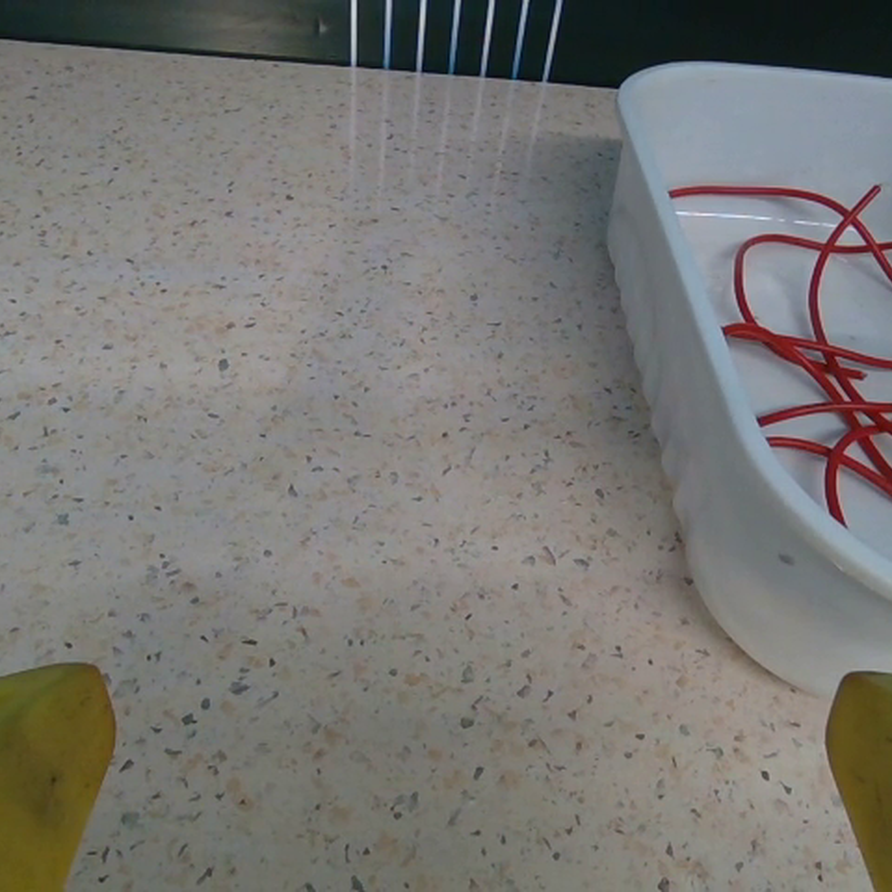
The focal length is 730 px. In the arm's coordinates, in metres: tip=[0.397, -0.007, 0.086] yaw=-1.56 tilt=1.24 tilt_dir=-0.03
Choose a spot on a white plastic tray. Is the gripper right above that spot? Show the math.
White plastic tray: at (822, 599)
Where the gripper would land: (422, 861)
Offset right in the image ≈ 0.074 m
Offset up in the image ≈ 0.038 m
Image right, in the arm's axes = (cos(yaw), sin(yaw)) = (cos(-1.56), sin(-1.56)) = (0.011, -1.000)
Image up, in the arm's axes = (-sin(yaw), cos(yaw)) = (1.000, 0.011)
Move = offset right · image right + offset up · image up = 0.074 · (0.011, -1.000) + 0.038 · (1.000, 0.011) = (0.039, -0.074) m
New position = tip + move = (0.397, -0.007) + (0.039, -0.074) = (0.436, -0.081) m
Distance to move = √(0.039² + (-0.074)²) = 0.084 m
Lined up (within 0.02 m)? 0.084 ≥ 0.02, so no
